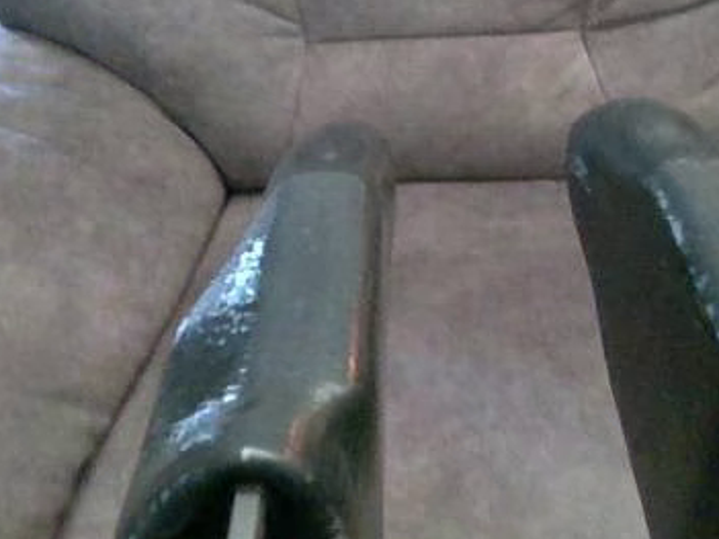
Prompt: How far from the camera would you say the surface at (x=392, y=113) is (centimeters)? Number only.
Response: 67.0

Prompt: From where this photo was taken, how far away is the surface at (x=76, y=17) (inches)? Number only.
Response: 26.2

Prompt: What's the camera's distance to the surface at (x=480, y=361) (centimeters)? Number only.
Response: 51.1

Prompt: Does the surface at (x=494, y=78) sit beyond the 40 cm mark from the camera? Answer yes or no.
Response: Yes

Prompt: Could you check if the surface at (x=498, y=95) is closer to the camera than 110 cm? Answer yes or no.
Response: Yes

